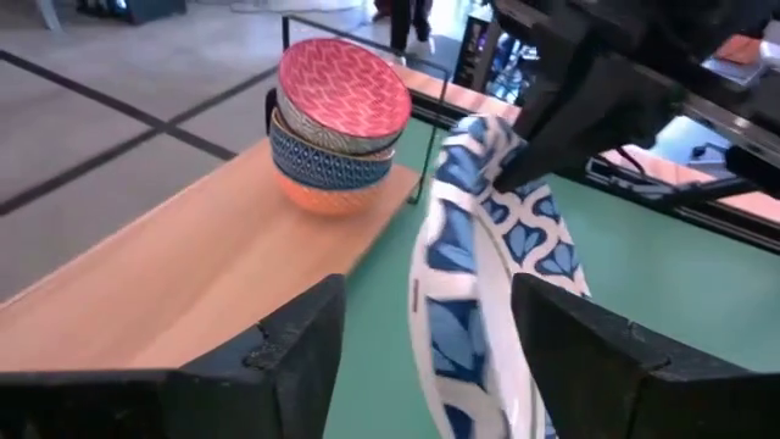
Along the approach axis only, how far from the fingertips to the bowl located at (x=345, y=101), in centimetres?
28.7 centimetres
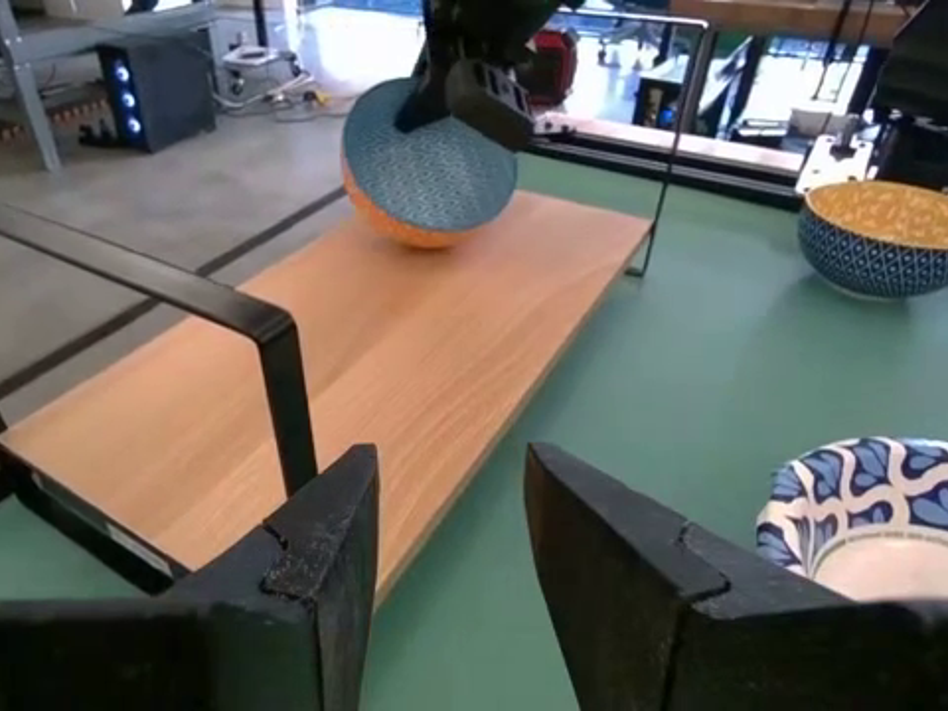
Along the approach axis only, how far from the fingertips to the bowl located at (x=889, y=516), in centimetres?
16.0 centimetres
